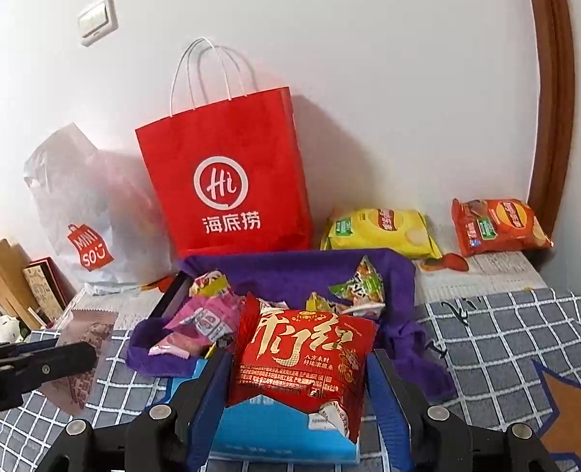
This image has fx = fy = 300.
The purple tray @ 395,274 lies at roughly 37.6 centimetres from the camera.
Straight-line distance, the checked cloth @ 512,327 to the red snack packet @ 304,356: 32.9 centimetres.
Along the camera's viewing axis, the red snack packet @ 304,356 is 10.5 centimetres out.
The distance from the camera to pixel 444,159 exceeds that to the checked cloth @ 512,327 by 18.8 centimetres.
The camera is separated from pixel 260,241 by 45.9 centimetres.
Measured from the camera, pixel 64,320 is 44.9 centimetres away.
